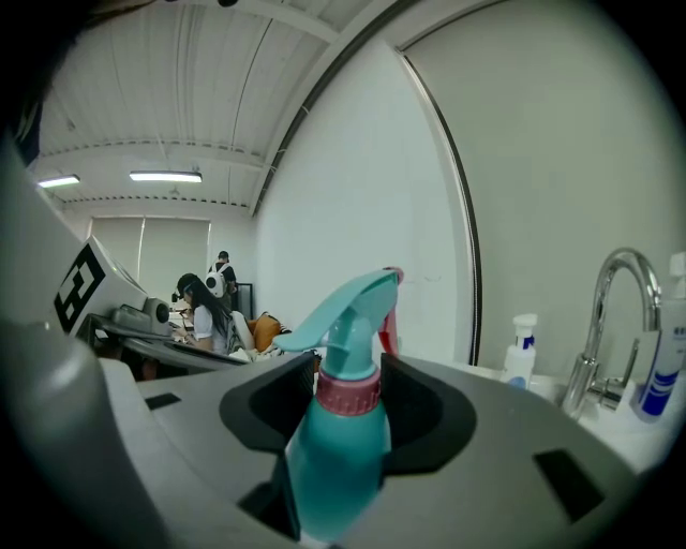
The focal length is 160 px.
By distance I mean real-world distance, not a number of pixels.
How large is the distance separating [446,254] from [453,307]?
0.121 metres

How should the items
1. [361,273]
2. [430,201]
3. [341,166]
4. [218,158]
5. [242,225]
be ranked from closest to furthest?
[430,201] → [361,273] → [341,166] → [218,158] → [242,225]

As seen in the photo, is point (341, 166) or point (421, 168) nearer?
point (421, 168)

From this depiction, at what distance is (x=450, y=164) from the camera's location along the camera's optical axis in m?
0.418

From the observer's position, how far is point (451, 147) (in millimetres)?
449

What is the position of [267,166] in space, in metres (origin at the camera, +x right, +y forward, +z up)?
(-1.109, 1.947, 1.527)

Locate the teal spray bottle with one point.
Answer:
(341, 451)

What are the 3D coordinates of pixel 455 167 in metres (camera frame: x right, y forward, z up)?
(0.386, 0.444, 0.370)

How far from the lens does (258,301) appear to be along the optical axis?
2.621 meters

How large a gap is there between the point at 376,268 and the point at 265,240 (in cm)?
216.7

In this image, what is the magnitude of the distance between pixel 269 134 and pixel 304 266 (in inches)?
77.16

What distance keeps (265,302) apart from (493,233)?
7.671 feet

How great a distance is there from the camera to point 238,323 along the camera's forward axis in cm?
107.2

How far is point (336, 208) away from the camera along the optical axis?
72.3cm

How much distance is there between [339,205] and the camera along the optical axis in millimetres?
701

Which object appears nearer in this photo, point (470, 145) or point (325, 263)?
point (470, 145)

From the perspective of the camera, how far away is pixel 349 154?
0.647m

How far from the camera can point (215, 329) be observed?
948 mm
